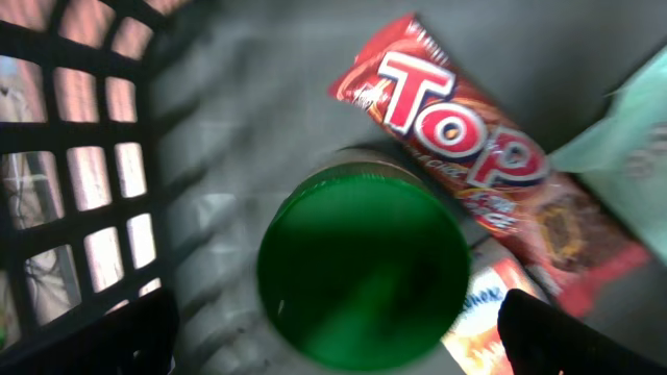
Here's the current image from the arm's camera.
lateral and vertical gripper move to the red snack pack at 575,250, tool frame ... right: 4.8 in, down: 1.2 in
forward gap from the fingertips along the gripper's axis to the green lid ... 0.3 in
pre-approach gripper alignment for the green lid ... right: 0.4 in, up: 0.4 in
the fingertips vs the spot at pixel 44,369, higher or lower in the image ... higher
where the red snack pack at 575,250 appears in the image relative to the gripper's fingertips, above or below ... above
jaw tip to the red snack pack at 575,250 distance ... 5.6 in
